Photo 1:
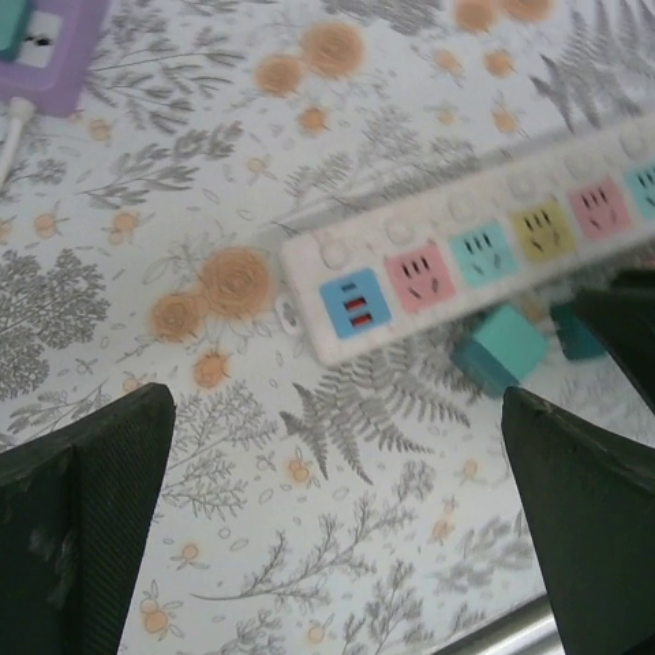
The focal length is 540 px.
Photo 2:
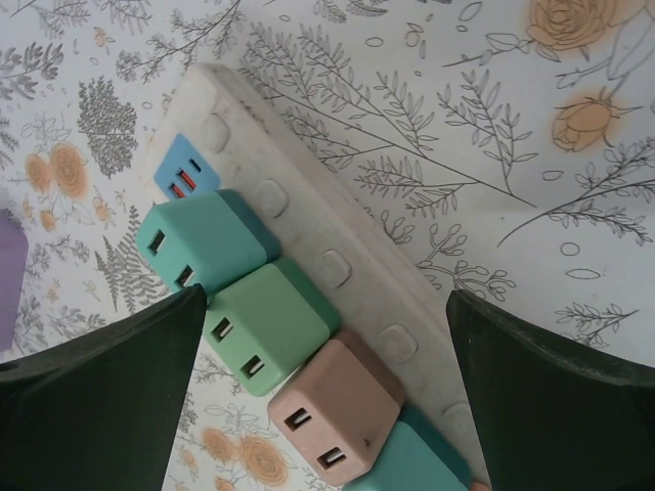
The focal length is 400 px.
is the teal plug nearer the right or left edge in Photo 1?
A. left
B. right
B
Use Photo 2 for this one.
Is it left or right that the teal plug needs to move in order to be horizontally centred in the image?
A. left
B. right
B
